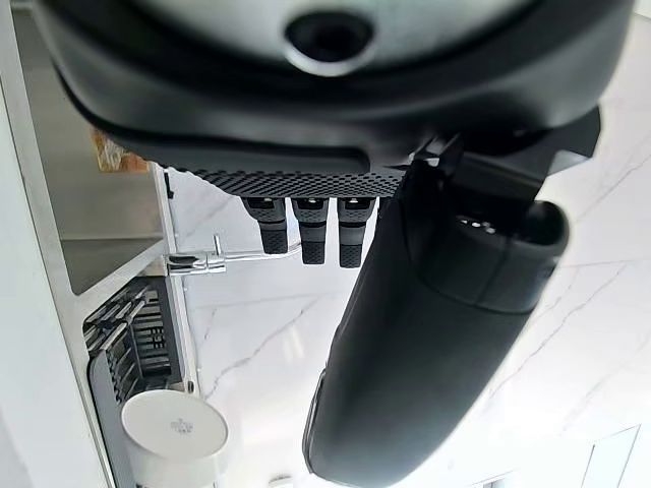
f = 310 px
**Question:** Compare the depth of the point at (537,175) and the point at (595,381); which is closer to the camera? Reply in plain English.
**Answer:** The point at (537,175), it seems.

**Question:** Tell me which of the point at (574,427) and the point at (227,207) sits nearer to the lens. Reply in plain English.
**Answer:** It's the point at (227,207).

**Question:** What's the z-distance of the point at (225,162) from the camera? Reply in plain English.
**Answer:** The point at (225,162) sits about 0.066 metres away.

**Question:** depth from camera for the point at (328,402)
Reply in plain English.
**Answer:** Roughly 0.084 metres from the viewpoint.

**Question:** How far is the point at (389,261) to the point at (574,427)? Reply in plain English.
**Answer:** I get 1.478 metres.

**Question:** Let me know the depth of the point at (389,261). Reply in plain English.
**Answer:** That's 0.068 metres.

